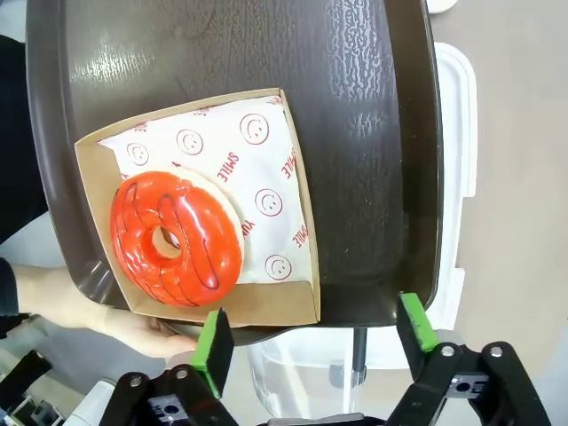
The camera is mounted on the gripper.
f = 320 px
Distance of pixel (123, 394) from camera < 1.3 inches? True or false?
False.

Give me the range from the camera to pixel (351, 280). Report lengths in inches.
Approximately 8.7 inches.

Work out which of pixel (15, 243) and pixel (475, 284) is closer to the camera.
Pixel (475, 284).

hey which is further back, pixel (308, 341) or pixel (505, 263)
Pixel (308, 341).

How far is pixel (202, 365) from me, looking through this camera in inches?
Approximately 4.0 inches.

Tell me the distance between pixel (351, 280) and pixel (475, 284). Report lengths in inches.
Approximately 11.6 inches.

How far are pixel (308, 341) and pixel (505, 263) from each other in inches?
Approximately 12.8 inches.

